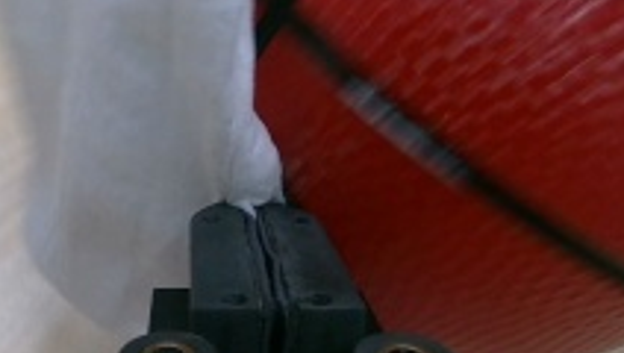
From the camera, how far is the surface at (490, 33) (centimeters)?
It's roughly 10.4 centimeters from the lens.
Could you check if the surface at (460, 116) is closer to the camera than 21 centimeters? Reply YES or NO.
YES
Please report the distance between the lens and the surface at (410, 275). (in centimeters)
The depth is 10.3 centimeters.
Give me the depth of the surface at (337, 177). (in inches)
Maybe 3.9 inches.
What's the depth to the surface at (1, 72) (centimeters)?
Roughly 19.7 centimeters from the viewpoint.
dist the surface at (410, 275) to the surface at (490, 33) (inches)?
~1.5 inches
